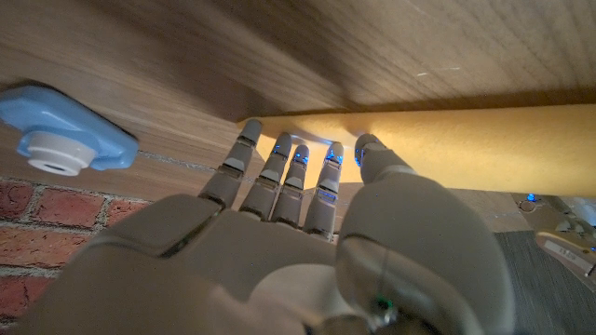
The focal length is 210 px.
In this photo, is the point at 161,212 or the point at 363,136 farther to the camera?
the point at 363,136

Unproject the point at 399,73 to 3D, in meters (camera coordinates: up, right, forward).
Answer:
(0.055, 0.057, 0.121)

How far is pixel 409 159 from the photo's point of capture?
5.58 inches

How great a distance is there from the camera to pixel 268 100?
144mm

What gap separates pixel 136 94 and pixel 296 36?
0.120 meters

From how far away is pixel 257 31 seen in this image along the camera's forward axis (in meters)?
0.103

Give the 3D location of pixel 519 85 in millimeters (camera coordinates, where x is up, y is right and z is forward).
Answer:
(50, 131, 124)

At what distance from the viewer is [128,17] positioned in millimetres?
99

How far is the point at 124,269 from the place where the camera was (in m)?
0.051

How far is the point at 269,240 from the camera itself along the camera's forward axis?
6.5 centimetres

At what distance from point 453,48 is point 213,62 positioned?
5.11 inches

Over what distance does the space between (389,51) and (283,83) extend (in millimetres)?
62

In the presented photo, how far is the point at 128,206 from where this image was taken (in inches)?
16.16

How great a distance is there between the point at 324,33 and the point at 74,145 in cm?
20.0

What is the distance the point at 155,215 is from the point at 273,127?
99 millimetres

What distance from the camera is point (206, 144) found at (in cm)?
19.9

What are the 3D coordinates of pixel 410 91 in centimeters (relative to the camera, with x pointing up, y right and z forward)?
(4.9, 6.9, 13.2)

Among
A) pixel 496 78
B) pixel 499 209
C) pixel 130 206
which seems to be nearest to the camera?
pixel 496 78

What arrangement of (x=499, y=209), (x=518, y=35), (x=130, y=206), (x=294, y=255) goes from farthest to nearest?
(x=130, y=206) > (x=499, y=209) > (x=518, y=35) > (x=294, y=255)

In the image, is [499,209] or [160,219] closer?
[160,219]

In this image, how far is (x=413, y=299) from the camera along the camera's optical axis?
4.5 centimetres

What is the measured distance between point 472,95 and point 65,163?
296 mm

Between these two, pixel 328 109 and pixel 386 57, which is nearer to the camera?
pixel 386 57
